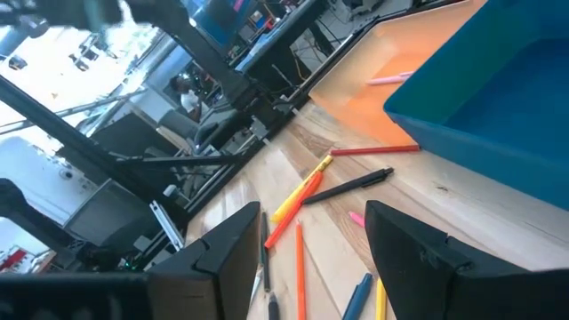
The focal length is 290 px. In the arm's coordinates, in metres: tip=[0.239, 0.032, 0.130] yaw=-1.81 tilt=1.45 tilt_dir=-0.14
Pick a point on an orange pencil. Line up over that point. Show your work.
Orange pencil: pixel (313, 183)
Where the gripper would land: below the image
Error right in the image: about -0.089 m
Error up in the image: about 0.282 m
Image right, in the arm's axes = (cos(yaw), sin(yaw)) = (cos(-1.81), sin(-1.81)) = (-0.237, -0.972)
Image up, in the arm's axes = (-sin(yaw), cos(yaw)) = (0.972, -0.237)
Move = error right * image right + error up * image up = -0.089 * (-0.237, -0.972) + 0.282 * (0.972, -0.237) = (0.295, 0.020) m
Target = tip + move = (0.239, 0.032) + (0.295, 0.020) = (0.534, 0.052) m
Distance to move = sqrt(0.295^2 + 0.020^2) = 0.296 m
Lined up before moving (within 0.02 m)? 0.296 >= 0.02, so no
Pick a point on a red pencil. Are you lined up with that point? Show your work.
Red pencil: pixel (404, 148)
Where the gripper would land: below the image
Error right in the image: about 0.045 m
Error up in the image: about 0.225 m
Image right, in the arm's axes = (cos(yaw), sin(yaw)) = (cos(-1.81), sin(-1.81)) = (-0.237, -0.972)
Image up, in the arm's axes = (-sin(yaw), cos(yaw)) = (0.972, -0.237)
Move = error right * image right + error up * image up = 0.045 * (-0.237, -0.972) + 0.225 * (0.972, -0.237) = (0.208, -0.097) m
Target = tip + move = (0.239, 0.032) + (0.208, -0.097) = (0.447, -0.065) m
Distance to move = sqrt(0.208^2 + (-0.097)^2) = 0.230 m
Lined up (within 0.02 m)? 0.230 >= 0.02, so no
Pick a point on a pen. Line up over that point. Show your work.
Pen: pixel (376, 177)
Where the gripper would land: below the image
Error right in the image: about -0.001 m
Error up in the image: about 0.206 m
Image right, in the arm's axes = (cos(yaw), sin(yaw)) = (cos(-1.81), sin(-1.81)) = (-0.237, -0.972)
Image up, in the arm's axes = (-sin(yaw), cos(yaw)) = (0.972, -0.237)
Move = error right * image right + error up * image up = -0.001 * (-0.237, -0.972) + 0.206 * (0.972, -0.237) = (0.200, -0.048) m
Target = tip + move = (0.239, 0.032) + (0.200, -0.048) = (0.439, -0.016) m
Distance to move = sqrt(0.200^2 + (-0.048)^2) = 0.206 m
Lined up before moving (within 0.02 m)? 0.206 >= 0.02, so no
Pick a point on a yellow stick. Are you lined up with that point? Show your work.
Yellow stick: pixel (283, 209)
Where the gripper would land: below the image
Error right in the image: about -0.150 m
Error up in the image: about 0.269 m
Image right, in the arm's axes = (cos(yaw), sin(yaw)) = (cos(-1.81), sin(-1.81)) = (-0.237, -0.972)
Image up, in the arm's axes = (-sin(yaw), cos(yaw)) = (0.972, -0.237)
Move = error right * image right + error up * image up = -0.150 * (-0.237, -0.972) + 0.269 * (0.972, -0.237) = (0.297, 0.082) m
Target = tip + move = (0.239, 0.032) + (0.297, 0.082) = (0.536, 0.114) m
Distance to move = sqrt(0.297^2 + 0.082^2) = 0.308 m
Lined up (within 0.02 m)? 0.308 >= 0.02, so no
